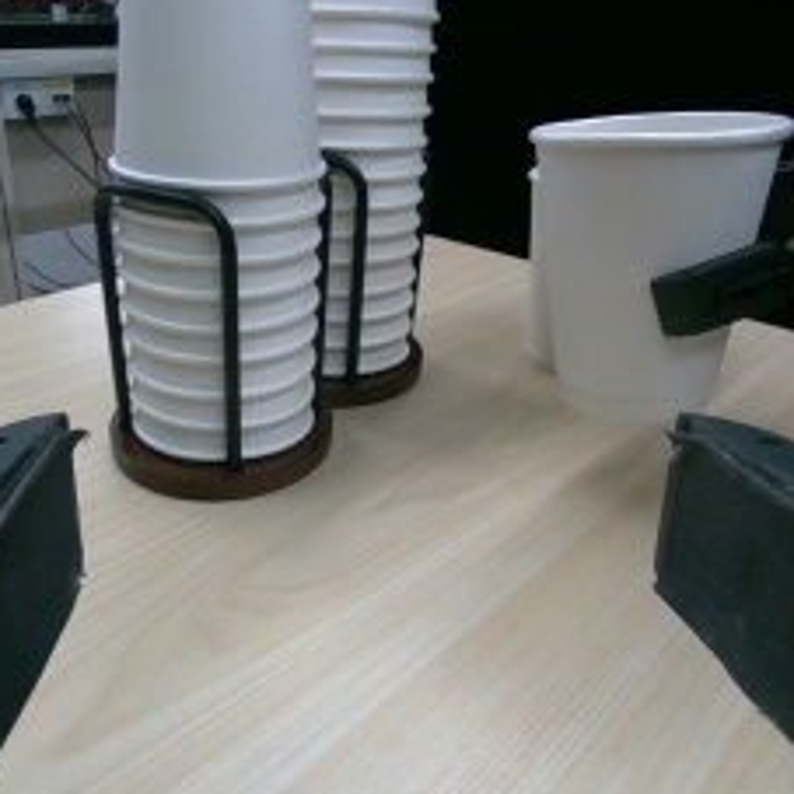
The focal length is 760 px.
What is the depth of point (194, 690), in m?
0.232
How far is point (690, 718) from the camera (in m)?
0.225
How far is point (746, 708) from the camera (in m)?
0.229
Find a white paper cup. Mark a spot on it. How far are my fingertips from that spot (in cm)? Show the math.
Where the fingertips would meet: pixel (372, 449), depth ≈ 11.4 cm
White paper cup: pixel (218, 127), depth ≈ 26.2 cm
Forward = object depth - fingertip depth = 26.2 - 11.4 = 14.8 cm
Right of the fingertips ≈ -4.0 cm
Down from the fingertips ≈ -10.1 cm
Straight-line distance = √(forward² + right² + down²) = √(14.8² + (-4.0)² + (-10.1)²) = 18.4 cm
